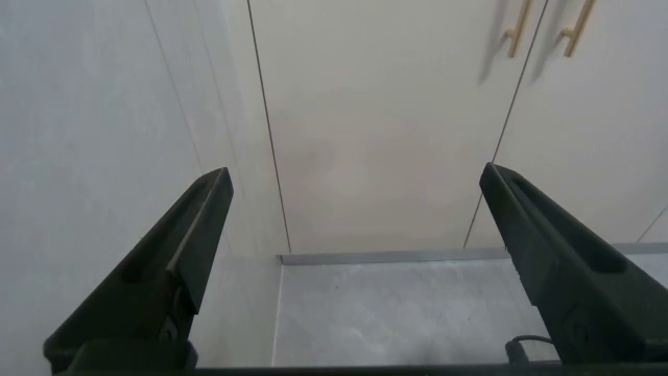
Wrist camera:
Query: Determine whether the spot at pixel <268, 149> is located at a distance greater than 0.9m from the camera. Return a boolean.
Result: False
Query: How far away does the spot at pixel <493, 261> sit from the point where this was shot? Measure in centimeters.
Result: About 85.9cm.
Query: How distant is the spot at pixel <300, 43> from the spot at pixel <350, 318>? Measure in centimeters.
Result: About 58.1cm.
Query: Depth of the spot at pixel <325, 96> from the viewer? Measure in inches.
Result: About 20.3in.
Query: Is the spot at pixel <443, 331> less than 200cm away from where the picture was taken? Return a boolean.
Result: True
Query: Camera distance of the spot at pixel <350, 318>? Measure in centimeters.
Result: About 76.7cm.
